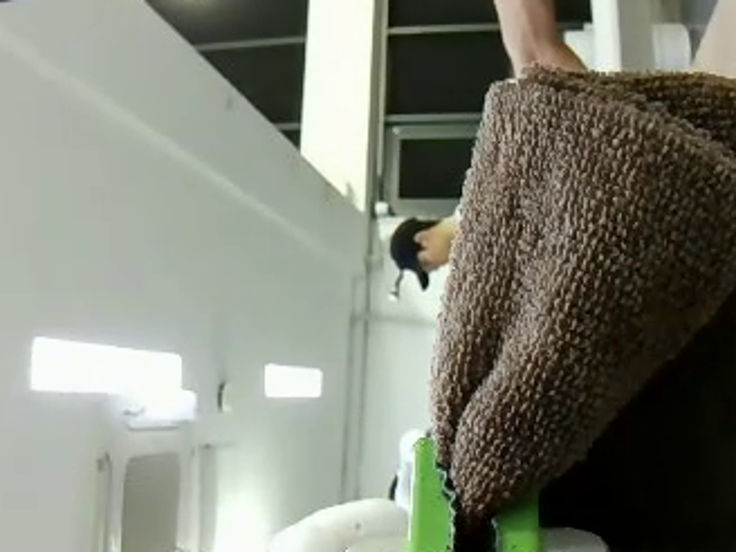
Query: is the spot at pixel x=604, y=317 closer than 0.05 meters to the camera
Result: nope
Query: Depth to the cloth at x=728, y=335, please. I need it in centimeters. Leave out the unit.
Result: 11.9
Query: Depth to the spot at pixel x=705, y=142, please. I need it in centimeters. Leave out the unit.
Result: 10.8
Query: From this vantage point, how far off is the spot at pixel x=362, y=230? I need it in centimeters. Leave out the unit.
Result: 555.4
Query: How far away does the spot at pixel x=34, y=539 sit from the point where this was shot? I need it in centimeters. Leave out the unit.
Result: 242.0
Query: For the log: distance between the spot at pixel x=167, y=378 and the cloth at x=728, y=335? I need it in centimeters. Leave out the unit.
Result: 327.0
